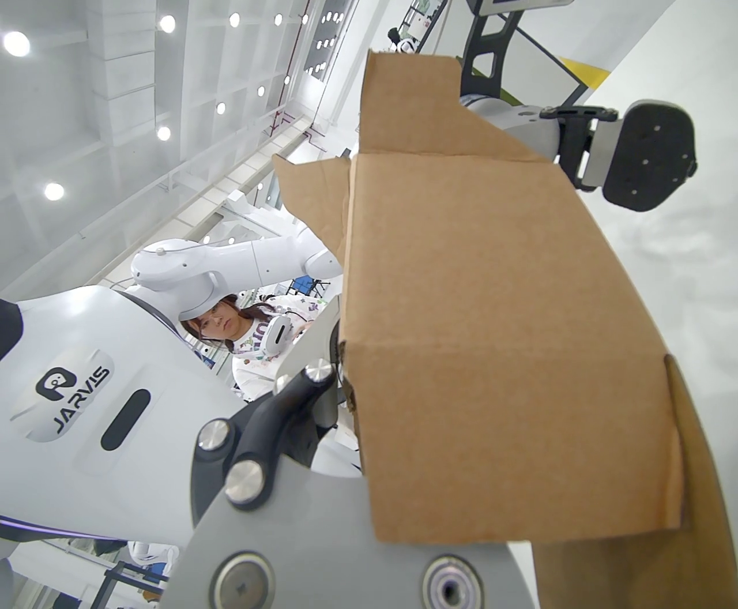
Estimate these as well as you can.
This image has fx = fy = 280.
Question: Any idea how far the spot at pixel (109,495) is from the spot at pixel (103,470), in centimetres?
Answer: 3.1 centimetres

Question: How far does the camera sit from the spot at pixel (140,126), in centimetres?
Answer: 377.2 centimetres

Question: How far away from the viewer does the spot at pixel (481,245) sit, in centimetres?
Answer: 8.0 centimetres

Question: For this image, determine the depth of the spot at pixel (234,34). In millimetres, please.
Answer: 4068 millimetres

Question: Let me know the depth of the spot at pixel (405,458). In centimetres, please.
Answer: 5.4 centimetres

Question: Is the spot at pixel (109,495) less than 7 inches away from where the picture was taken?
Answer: no

